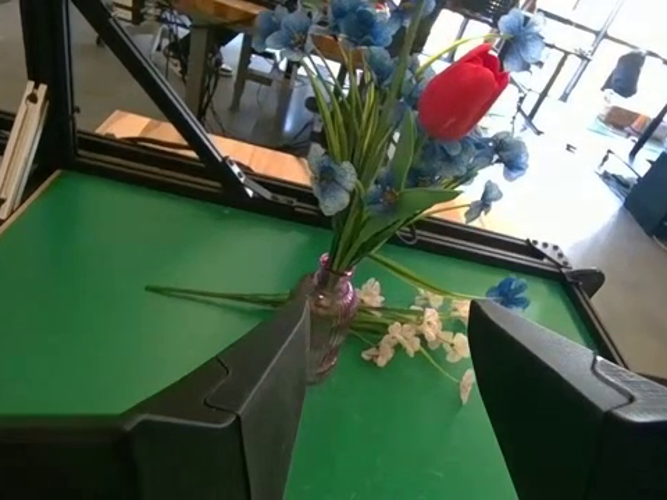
Q: Hey, how wide's the red tulip (cm)?
A: Measured across, the red tulip comes to 3.0 cm.
Q: I'd like the real length of the red tulip, please. I need it in cm.
A: The maximum extent of the red tulip is roughly 4.5 cm.
Q: the depth at the red tulip (cm)?
A: Judging by eye, the red tulip is 20.8 cm from the camera.
